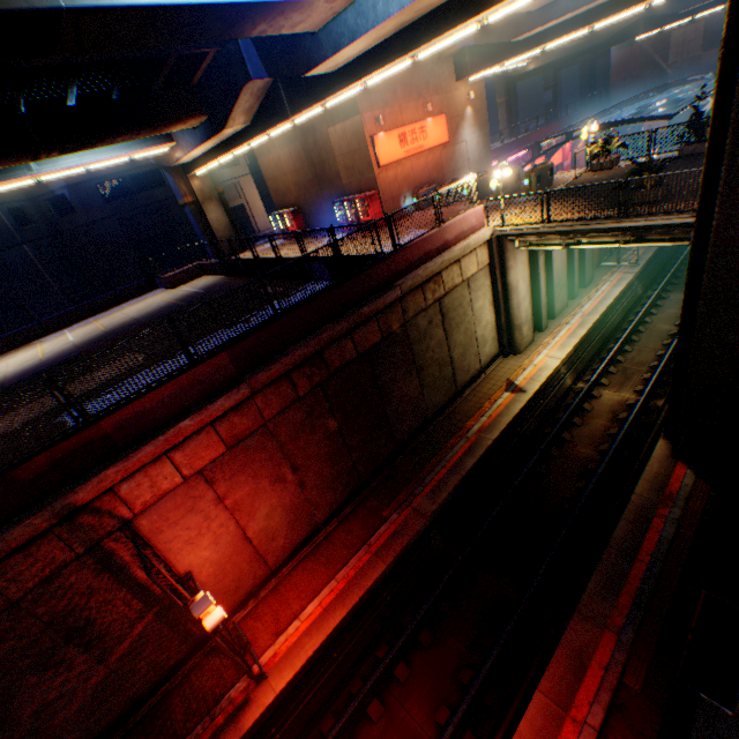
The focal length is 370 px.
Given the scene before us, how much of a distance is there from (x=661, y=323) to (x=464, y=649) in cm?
1849

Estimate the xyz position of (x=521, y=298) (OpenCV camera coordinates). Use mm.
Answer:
(7012, -3279, 17062)

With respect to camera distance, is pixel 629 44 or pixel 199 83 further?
pixel 629 44

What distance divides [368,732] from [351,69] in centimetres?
1962

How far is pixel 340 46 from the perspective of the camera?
1112 centimetres

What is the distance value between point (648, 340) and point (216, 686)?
2206cm

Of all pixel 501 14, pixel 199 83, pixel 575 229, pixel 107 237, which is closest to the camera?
pixel 501 14

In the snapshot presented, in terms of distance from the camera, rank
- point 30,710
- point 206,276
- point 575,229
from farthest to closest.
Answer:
point 206,276 → point 575,229 → point 30,710

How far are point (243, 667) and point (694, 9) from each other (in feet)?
198

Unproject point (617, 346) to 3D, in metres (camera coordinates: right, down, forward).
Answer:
(12.20, -1.11, 18.20)

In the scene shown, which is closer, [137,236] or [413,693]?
[413,693]

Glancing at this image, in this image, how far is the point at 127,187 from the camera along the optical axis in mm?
33906

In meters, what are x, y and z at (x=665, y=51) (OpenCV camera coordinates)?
(35.37, -37.99, 44.12)

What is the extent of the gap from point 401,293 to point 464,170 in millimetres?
18780

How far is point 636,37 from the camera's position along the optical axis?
128 feet

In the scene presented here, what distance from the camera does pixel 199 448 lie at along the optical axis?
30.2ft

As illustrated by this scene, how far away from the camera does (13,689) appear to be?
7652 millimetres

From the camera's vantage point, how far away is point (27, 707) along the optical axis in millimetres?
7895

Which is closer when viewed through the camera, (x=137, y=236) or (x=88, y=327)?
(x=88, y=327)

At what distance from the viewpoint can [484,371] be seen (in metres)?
17.6

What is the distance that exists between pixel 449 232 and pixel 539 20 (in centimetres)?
1378

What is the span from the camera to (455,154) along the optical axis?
25.3 m

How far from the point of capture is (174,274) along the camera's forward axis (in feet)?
81.1
